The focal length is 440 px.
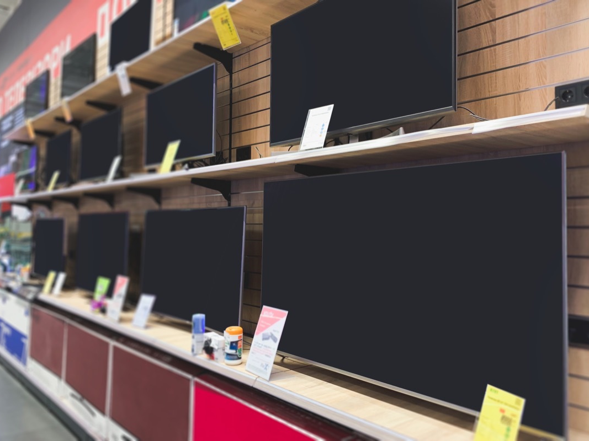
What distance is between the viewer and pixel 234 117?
225 cm

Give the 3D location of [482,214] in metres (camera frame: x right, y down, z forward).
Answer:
(0.48, -0.01, 1.10)

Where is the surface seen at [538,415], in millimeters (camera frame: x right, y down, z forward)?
(543, 435, 962)

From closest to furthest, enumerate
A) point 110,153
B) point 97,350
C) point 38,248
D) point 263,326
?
point 263,326 → point 97,350 → point 110,153 → point 38,248

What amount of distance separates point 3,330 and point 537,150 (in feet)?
15.5

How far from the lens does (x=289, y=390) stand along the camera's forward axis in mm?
1350

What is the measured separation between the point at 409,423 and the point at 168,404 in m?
1.20

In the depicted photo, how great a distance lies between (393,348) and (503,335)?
32 centimetres

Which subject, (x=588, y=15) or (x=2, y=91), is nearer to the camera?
(x=588, y=15)

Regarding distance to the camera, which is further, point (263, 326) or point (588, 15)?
point (263, 326)

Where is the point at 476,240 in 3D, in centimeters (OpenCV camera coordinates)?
(46, 5, 111)

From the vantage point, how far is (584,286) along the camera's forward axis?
1.12 m

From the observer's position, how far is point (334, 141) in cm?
169

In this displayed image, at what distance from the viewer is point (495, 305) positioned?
107cm

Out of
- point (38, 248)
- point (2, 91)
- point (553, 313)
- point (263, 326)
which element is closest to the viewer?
point (553, 313)

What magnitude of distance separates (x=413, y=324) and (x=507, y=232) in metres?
0.37

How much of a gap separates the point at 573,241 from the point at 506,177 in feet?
0.92

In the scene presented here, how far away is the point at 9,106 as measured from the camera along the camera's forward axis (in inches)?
259

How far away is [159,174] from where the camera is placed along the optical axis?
7.33 feet

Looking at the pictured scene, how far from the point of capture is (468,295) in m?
1.12

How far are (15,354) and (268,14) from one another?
3.71m

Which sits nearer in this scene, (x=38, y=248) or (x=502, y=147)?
(x=502, y=147)

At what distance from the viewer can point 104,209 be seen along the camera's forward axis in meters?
3.57
